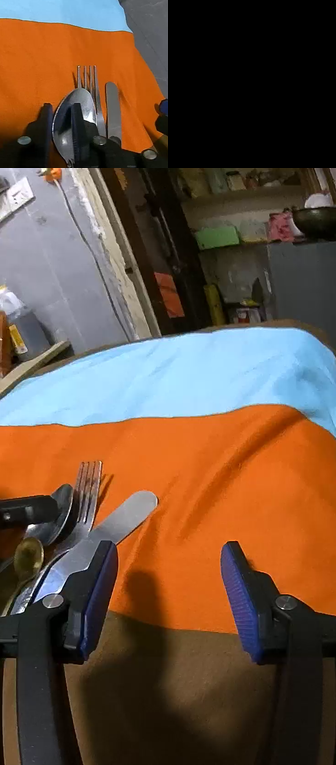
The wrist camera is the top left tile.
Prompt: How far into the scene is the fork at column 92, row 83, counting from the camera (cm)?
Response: Approximately 16.2 cm.

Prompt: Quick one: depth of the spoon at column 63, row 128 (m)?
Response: Approximately 0.118 m.

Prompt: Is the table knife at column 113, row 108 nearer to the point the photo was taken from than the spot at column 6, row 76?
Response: No.

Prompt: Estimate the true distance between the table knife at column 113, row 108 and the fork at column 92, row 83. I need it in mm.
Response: Approximately 32 mm.

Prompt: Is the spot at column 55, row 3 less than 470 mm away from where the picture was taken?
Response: Yes.

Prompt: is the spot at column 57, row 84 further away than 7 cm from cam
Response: Yes.

